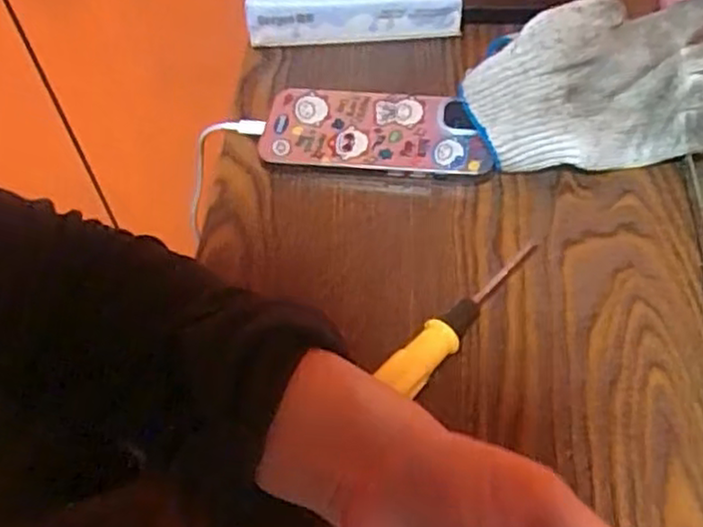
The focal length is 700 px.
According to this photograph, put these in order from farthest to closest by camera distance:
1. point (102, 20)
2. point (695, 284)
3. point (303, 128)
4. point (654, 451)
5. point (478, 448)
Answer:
point (102, 20) > point (303, 128) > point (695, 284) > point (654, 451) > point (478, 448)

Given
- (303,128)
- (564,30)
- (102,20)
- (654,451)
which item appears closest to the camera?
(654,451)

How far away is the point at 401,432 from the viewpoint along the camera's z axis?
22.9 centimetres

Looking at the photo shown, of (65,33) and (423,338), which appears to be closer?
(423,338)

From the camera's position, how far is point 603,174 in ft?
1.359

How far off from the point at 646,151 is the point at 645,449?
0.189 m

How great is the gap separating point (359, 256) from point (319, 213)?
4.6 centimetres

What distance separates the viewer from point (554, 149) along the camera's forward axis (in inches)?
15.84

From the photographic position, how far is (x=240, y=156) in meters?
0.454

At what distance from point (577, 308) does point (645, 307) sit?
1.40 inches

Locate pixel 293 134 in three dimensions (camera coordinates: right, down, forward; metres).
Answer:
(-0.035, -0.081, 0.449)

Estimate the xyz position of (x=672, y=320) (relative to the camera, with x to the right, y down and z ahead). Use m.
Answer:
(0.167, 0.030, 0.346)

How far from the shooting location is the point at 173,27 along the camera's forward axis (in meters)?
0.715

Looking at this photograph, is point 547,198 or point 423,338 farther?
point 547,198

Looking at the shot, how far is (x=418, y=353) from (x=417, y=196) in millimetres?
125

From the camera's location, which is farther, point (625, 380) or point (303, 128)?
point (303, 128)

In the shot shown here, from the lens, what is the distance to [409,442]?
0.226 m

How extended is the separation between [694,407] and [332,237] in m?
0.216

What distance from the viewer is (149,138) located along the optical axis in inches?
31.81

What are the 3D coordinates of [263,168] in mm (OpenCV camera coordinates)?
(-53, -59, 446)

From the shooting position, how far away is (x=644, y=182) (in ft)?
1.328

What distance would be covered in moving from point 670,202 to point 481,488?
0.259 m

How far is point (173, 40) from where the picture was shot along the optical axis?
2.375ft
